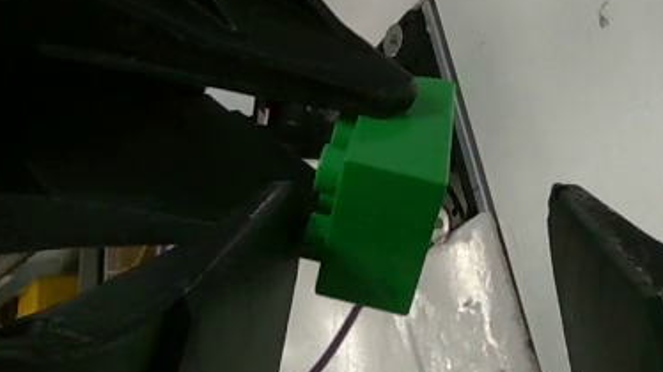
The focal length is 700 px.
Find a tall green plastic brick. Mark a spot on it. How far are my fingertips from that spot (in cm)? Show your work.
Where the fingertips would meet: at (423, 196), depth ≈ 14.9 cm
Tall green plastic brick: at (383, 167), depth ≈ 12.3 cm
Ahead = object depth - fingertip depth = 12.3 - 14.9 = -2.6 cm
Right of the fingertips ≈ -0.7 cm
Down from the fingertips ≈ -0.9 cm
Distance = √(ahead² + right² + down²) = √((-2.6)² + (-0.7)² + (-0.9)²) = 2.8 cm
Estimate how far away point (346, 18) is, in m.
0.699
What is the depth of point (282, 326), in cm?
13.0
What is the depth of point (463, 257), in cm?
50.7
